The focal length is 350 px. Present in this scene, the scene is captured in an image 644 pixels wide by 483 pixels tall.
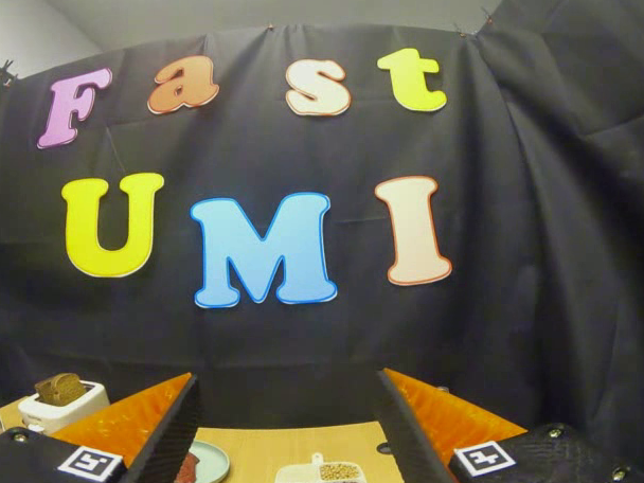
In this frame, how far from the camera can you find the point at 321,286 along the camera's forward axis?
805 millimetres

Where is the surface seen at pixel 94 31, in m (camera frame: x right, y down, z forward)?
(-1.808, -1.987, 1.807)

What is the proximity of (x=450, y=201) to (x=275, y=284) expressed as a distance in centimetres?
51.1

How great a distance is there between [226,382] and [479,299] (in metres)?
0.67

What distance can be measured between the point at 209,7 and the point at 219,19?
16.1 centimetres

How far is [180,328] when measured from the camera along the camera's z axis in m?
0.78

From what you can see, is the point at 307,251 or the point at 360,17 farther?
the point at 360,17

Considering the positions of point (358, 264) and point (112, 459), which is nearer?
point (112, 459)

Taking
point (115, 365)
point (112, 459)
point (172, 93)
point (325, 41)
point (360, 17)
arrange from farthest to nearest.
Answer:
point (360, 17) → point (325, 41) → point (172, 93) → point (115, 365) → point (112, 459)

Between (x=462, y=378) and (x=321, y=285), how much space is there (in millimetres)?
468

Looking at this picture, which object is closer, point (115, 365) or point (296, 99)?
point (115, 365)

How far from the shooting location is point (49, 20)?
55.50 inches

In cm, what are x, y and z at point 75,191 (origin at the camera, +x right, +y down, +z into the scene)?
(-70.3, -16.3, 78.6)

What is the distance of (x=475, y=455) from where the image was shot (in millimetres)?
69

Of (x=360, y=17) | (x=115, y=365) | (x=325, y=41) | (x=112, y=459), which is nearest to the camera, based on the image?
(x=112, y=459)

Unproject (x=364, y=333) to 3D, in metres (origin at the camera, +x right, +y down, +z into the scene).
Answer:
(0.107, 0.249, 0.791)

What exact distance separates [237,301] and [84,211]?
1.731 ft

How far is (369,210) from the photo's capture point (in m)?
0.85

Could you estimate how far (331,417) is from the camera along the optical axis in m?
0.75

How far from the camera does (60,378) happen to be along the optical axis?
18.25 inches

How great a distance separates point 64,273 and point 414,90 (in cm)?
122.2

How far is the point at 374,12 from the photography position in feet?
6.62

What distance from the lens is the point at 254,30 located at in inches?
38.84
